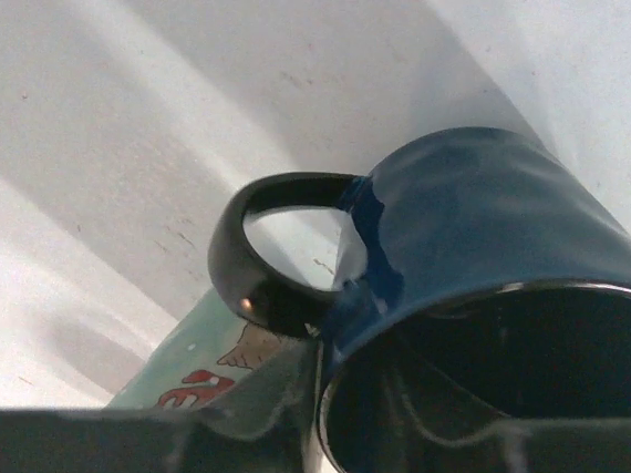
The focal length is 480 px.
[request] Which side of the handle at (267, 298), right or left from the camera's view, can a gripper come in from sideways with no risk of bumping the dark blue cup at (498, 281)?
[reply] left
[request] Told to pick the object farther left in the photo, which should the robot choose: the handle at (267, 298) or the dark blue cup at (498, 281)?
[reply] the handle
